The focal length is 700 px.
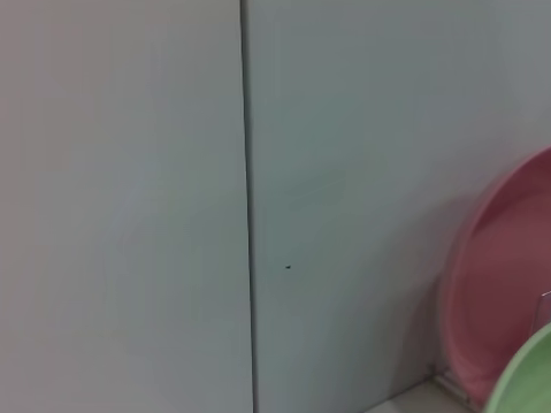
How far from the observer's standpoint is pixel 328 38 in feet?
1.249

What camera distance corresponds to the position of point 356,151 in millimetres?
419

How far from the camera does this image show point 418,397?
1.690 ft

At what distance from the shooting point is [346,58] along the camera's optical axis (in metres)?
0.392

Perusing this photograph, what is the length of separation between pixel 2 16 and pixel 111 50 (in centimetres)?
4.7

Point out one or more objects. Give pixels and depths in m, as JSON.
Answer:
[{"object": "pink plate", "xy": [522, 262], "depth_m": 0.497}]

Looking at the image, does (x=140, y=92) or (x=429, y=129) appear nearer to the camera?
(x=140, y=92)

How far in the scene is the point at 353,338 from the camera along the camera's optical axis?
0.472 m

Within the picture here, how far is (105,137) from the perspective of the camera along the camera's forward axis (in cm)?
32.2

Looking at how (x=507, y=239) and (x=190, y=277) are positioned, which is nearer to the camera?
(x=190, y=277)

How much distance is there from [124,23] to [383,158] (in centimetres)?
18.8

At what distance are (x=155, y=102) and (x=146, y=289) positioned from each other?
3.80 inches

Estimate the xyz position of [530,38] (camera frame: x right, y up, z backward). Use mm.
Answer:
(174, 115, -485)

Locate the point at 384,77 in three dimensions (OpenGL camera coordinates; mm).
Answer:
(64, 76, -414)

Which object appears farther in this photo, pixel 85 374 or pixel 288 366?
pixel 288 366

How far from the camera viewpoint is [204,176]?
36.0 centimetres

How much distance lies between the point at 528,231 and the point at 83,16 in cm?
33.6

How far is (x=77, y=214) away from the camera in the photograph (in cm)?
32.6
